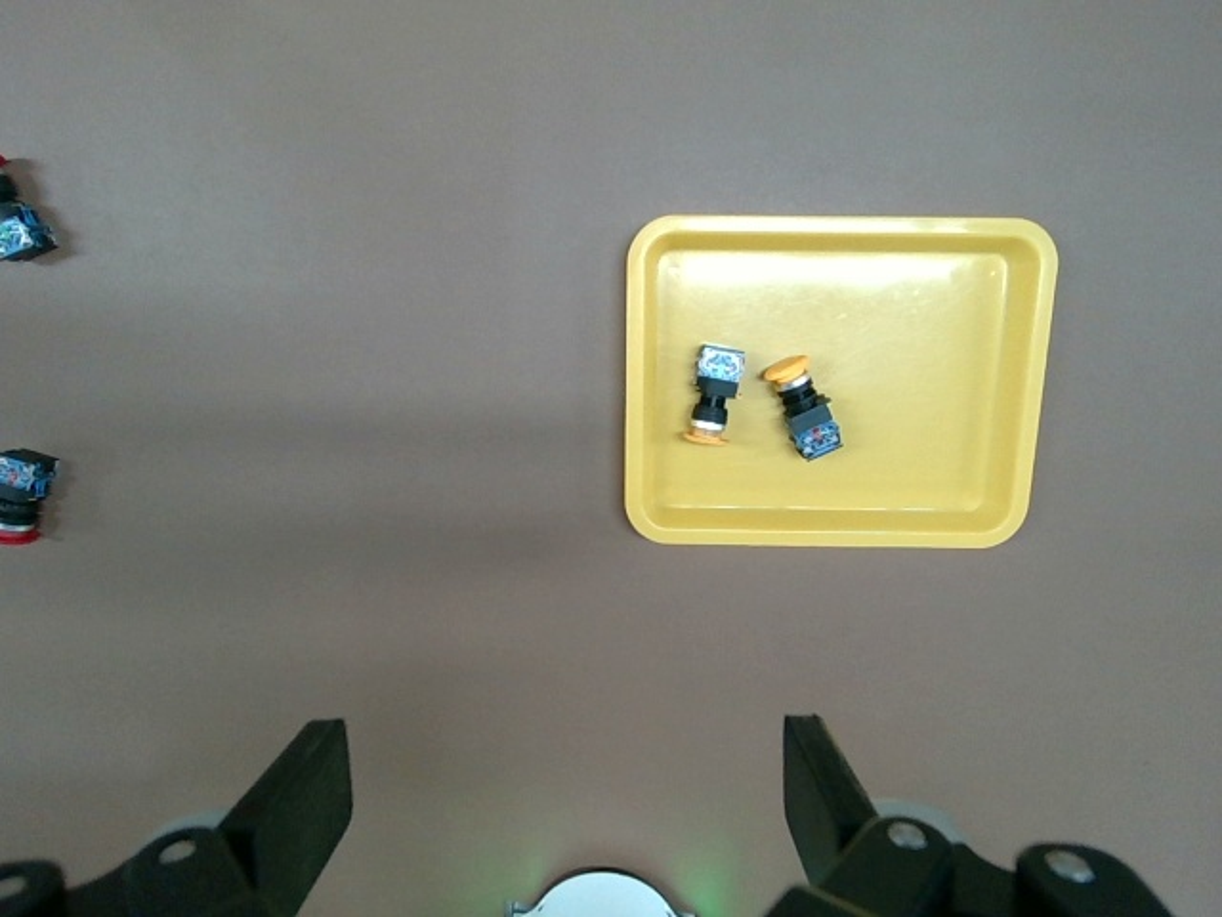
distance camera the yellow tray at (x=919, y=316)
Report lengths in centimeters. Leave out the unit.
60.6
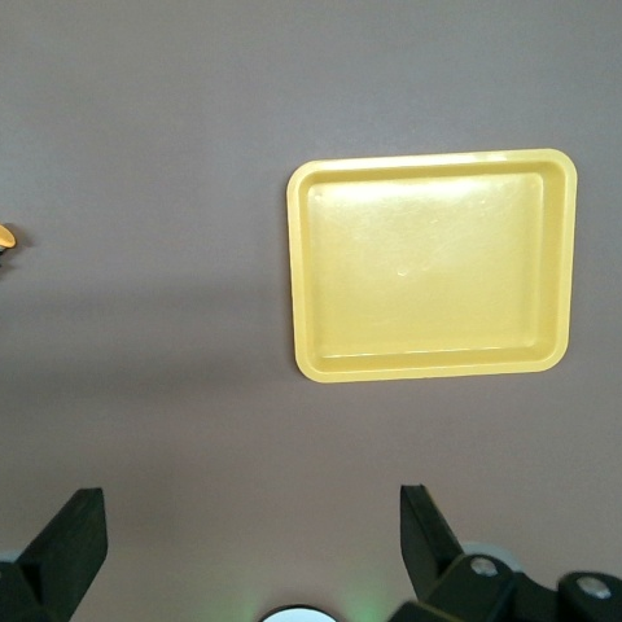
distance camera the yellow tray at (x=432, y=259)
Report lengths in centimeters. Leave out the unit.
61.6
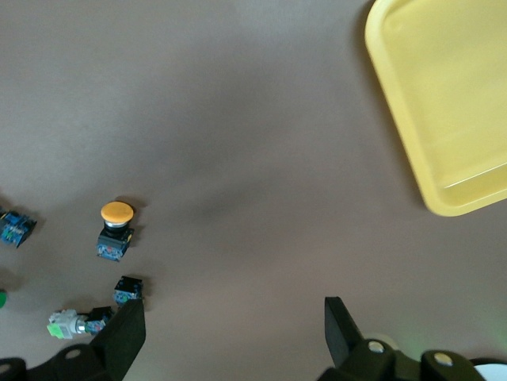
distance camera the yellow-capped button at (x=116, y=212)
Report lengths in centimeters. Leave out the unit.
39.0
